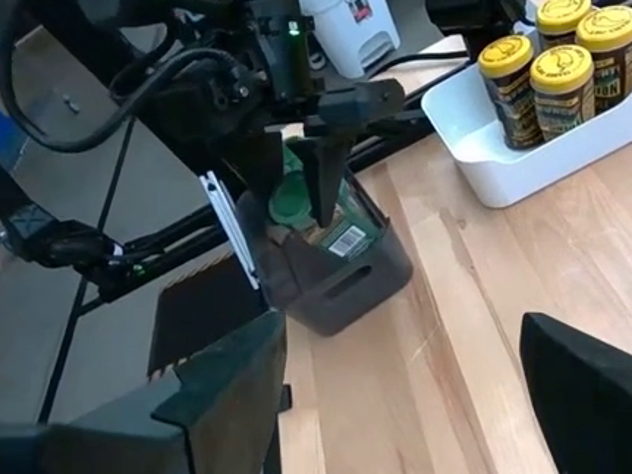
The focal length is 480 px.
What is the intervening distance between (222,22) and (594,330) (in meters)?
0.351

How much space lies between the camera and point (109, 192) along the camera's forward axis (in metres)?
3.077

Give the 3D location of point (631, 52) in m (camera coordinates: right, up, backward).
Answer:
(0.266, 0.156, -0.381)

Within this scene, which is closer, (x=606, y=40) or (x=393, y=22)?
(x=606, y=40)

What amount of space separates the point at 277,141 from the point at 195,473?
0.332 meters

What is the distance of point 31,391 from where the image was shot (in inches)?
90.04

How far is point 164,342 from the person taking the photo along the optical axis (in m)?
0.624

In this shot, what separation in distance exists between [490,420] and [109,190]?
3095mm

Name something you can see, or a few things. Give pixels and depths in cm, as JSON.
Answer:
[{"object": "dark grey tray", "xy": [355, 281], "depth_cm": 44.4}]

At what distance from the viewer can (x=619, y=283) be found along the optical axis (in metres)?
0.364

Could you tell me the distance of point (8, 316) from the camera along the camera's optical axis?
9.392 feet

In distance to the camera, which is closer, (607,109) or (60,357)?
(607,109)

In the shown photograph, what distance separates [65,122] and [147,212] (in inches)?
73.46

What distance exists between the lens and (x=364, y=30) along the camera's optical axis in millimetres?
2326

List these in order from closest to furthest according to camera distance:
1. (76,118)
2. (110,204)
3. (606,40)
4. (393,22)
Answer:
(606,40), (393,22), (110,204), (76,118)

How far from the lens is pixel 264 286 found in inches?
18.16

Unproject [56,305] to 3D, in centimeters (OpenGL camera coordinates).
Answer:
(-137.2, -36.8, -264.5)

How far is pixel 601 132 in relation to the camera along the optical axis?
41.3cm
